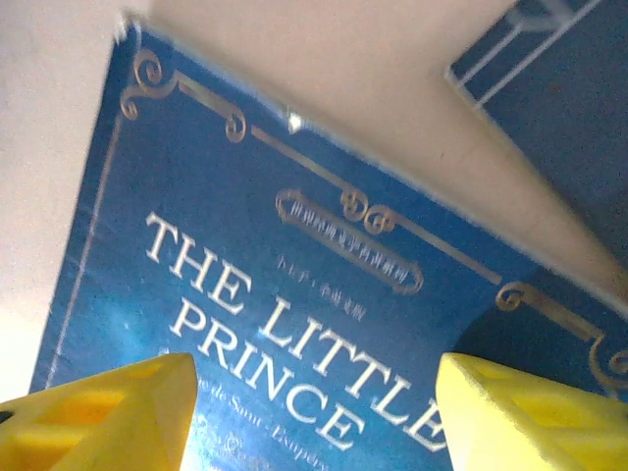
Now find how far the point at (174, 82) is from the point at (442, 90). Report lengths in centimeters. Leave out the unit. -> 6.3
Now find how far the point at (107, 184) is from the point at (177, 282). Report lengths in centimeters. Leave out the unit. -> 3.4
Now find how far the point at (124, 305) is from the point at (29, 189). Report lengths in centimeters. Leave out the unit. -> 5.1
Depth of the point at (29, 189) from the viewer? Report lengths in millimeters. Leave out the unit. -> 126
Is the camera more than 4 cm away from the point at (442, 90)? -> Yes.
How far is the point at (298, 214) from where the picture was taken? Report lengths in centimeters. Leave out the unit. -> 9.2
